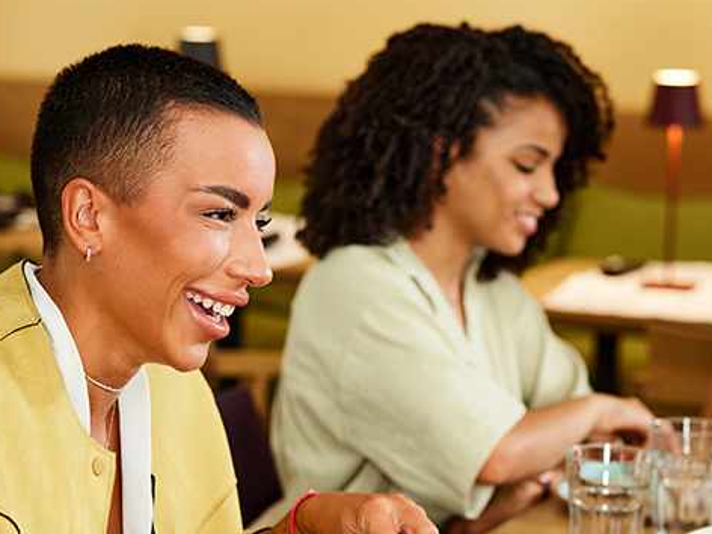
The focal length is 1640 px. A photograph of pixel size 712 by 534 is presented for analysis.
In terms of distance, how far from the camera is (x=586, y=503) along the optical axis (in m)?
1.96

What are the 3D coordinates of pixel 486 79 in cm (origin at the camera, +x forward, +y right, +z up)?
(269, 21, 30)

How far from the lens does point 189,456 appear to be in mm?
1895

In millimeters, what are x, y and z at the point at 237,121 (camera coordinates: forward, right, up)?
(1723, -123, 151)

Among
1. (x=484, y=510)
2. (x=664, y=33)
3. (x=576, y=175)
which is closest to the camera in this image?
(x=484, y=510)

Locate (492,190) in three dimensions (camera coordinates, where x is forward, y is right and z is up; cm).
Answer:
(267, 22, 12)

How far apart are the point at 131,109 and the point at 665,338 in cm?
255

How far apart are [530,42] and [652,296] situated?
1826 millimetres

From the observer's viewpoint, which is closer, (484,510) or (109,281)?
(109,281)

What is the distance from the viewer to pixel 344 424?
2.57 metres

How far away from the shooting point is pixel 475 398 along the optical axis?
96.9 inches

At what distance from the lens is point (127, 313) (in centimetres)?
169

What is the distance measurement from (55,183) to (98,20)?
4.73 m

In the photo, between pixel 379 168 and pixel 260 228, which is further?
pixel 379 168

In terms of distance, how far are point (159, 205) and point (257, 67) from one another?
4.51 m

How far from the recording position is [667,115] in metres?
5.03

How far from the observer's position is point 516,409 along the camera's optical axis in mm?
2487

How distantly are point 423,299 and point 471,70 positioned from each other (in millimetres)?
390

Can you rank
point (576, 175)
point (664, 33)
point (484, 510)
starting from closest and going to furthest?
point (484, 510) → point (576, 175) → point (664, 33)

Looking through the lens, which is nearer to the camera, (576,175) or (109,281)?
(109,281)

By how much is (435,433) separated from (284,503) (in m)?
0.29

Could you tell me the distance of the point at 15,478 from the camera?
60.7 inches

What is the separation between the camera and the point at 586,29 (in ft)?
18.7
